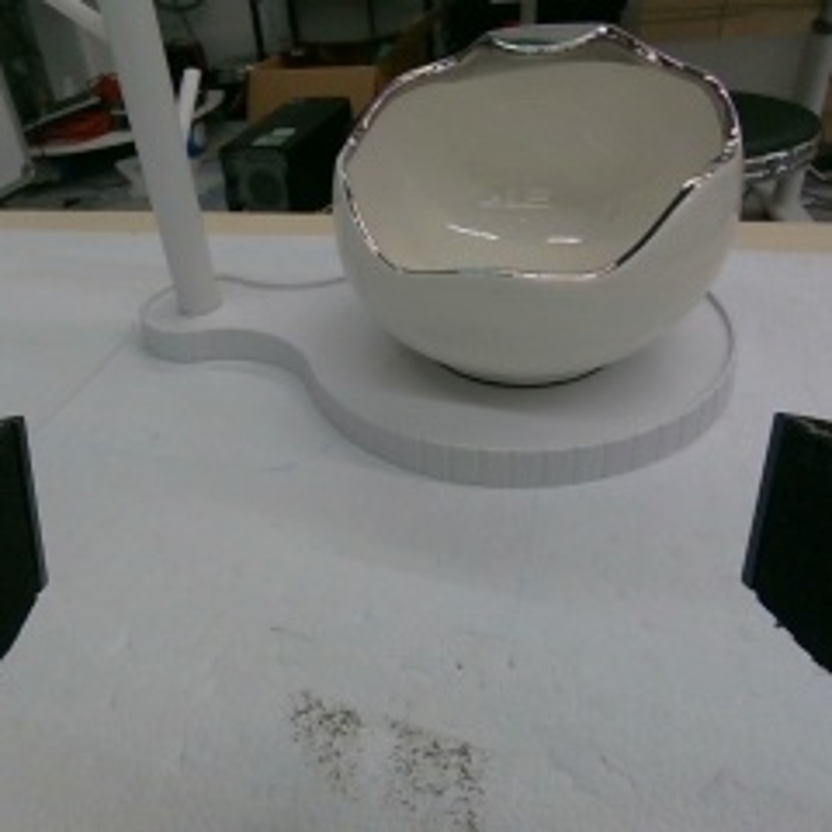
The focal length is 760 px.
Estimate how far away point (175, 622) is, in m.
0.22
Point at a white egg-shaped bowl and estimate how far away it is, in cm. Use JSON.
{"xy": [539, 182], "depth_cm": 30.7}
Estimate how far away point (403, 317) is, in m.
0.25
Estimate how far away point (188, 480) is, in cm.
27.6
